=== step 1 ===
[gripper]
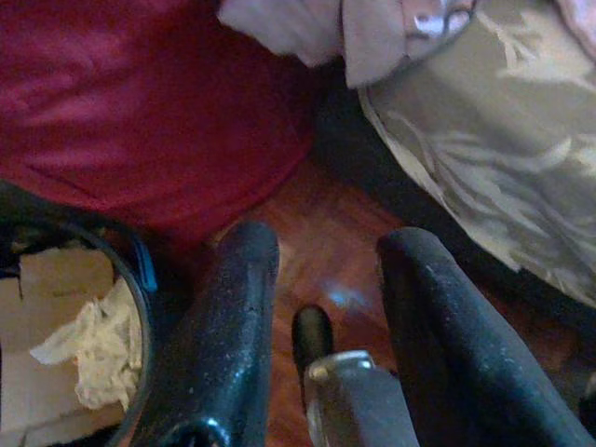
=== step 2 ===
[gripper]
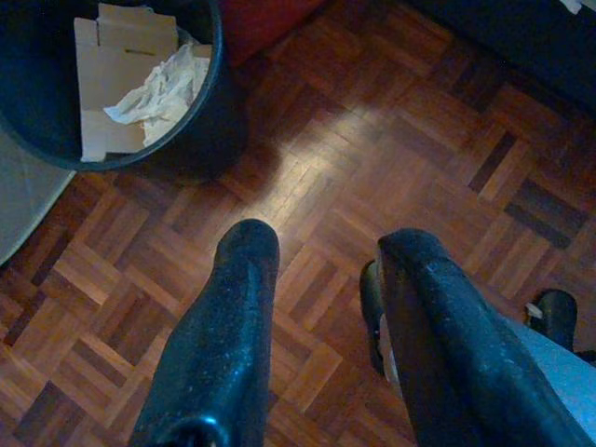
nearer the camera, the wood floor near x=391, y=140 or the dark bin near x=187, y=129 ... The dark bin.
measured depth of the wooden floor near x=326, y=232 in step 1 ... 67.3 cm.
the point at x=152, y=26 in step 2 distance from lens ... 53.3 cm.
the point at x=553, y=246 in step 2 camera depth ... 63.1 cm.
